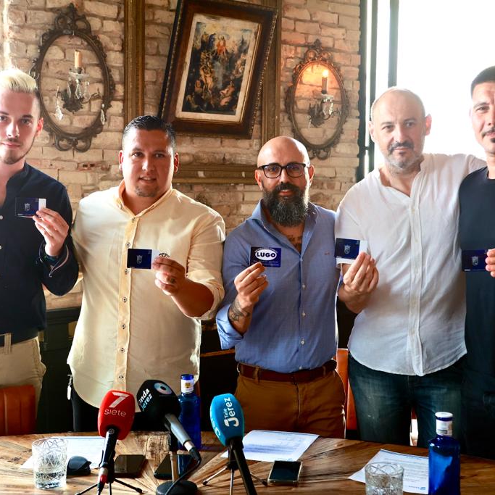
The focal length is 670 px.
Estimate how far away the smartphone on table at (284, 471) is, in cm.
205.7
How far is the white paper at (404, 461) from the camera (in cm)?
208.2
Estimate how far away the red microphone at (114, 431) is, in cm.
171.8
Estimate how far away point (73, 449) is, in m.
2.27
